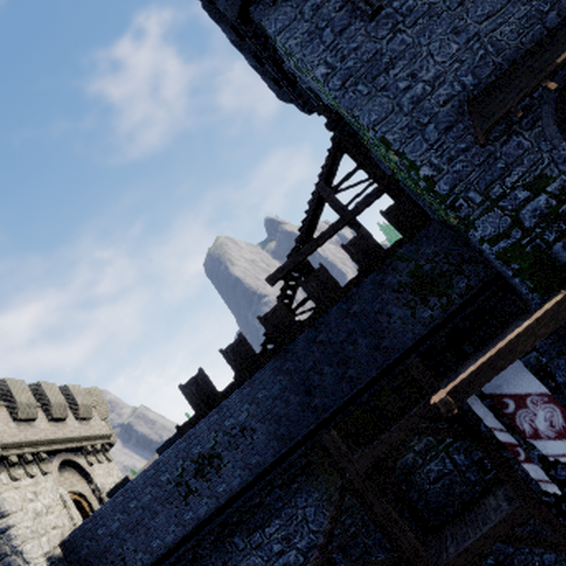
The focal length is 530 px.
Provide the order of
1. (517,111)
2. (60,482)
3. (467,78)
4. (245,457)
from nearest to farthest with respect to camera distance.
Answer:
(517,111), (467,78), (245,457), (60,482)

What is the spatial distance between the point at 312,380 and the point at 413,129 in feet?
28.9

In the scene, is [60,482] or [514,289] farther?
[60,482]

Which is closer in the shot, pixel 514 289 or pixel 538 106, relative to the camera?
pixel 538 106

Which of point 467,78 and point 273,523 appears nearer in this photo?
point 467,78

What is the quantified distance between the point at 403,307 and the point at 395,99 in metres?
6.73

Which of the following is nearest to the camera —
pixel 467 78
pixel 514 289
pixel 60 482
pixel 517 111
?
pixel 517 111

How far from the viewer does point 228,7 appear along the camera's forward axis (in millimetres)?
18105

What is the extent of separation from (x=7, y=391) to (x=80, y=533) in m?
6.21

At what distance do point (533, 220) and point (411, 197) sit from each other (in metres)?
5.43

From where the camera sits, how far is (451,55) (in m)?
15.7

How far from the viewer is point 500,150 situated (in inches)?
597

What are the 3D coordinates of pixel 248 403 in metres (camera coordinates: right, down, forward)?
(-1.19, 4.02, 18.62)

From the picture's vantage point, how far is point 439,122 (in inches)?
620

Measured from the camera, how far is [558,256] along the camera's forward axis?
47.9 feet

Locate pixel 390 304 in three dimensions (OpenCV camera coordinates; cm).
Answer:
(356, 62, 1778)

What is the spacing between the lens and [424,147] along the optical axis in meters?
15.9

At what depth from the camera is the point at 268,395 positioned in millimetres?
18492

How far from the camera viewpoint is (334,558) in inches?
640

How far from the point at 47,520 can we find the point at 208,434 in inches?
278

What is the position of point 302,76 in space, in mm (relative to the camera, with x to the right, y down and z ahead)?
(778, -8091, 19833)

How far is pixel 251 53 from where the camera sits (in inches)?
892

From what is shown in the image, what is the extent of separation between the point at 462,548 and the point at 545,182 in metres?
9.82
